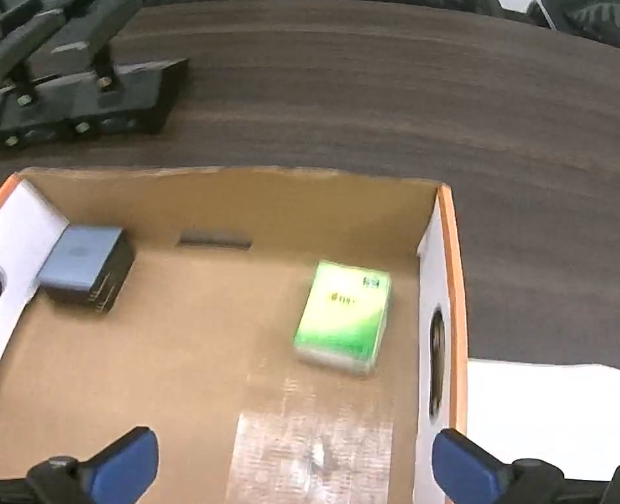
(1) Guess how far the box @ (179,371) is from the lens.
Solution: 29.3 cm
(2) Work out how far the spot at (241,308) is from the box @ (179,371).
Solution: 6.0 cm
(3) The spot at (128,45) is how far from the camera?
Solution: 62.0 cm
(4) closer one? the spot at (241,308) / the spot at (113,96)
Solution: The spot at (241,308)
